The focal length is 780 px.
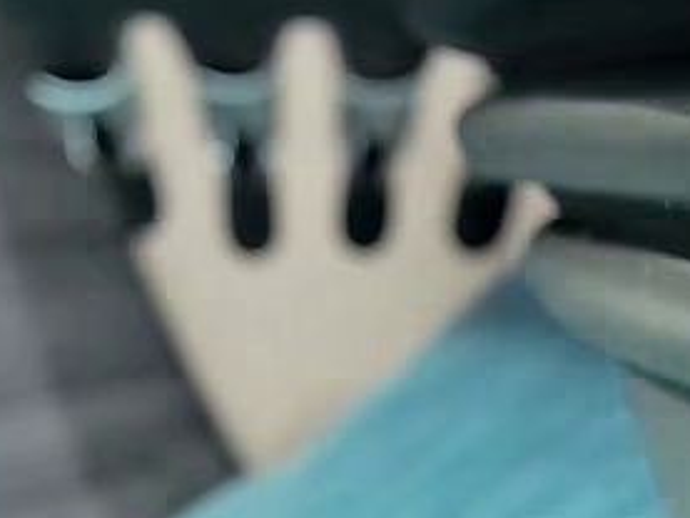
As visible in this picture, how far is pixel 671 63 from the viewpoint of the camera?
6.2 centimetres

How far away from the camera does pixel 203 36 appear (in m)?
0.11

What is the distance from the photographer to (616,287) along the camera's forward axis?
7.3 cm

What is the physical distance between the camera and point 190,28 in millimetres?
110

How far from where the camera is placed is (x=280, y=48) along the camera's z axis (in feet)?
0.39

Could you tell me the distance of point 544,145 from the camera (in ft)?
0.23

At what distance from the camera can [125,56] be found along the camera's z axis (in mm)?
119

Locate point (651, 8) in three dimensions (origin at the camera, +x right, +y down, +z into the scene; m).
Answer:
(0.023, -0.018, 0.062)

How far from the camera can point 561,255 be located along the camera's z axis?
7.7cm

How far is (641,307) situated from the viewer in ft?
0.23
